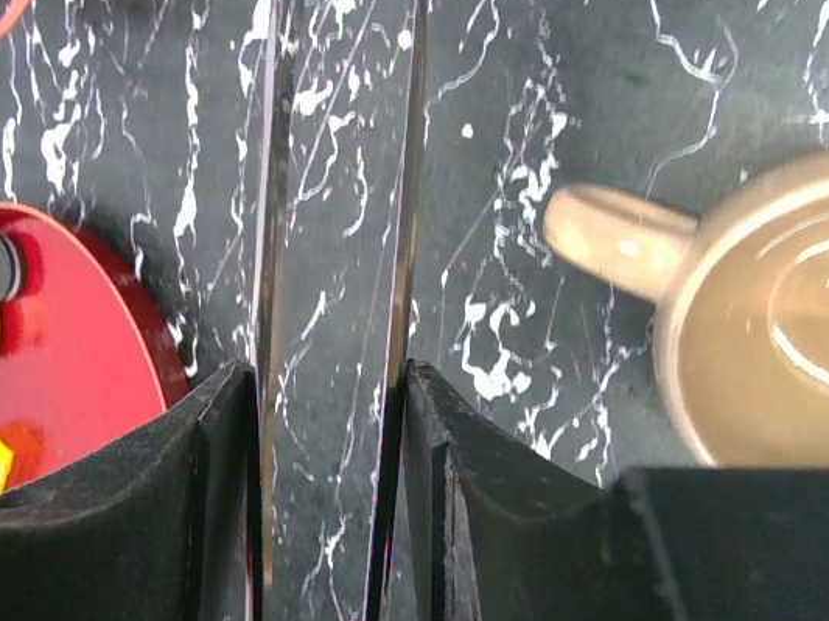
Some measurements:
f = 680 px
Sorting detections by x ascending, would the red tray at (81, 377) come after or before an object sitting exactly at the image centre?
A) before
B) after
A)

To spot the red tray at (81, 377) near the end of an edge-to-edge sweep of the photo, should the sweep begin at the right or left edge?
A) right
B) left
A)

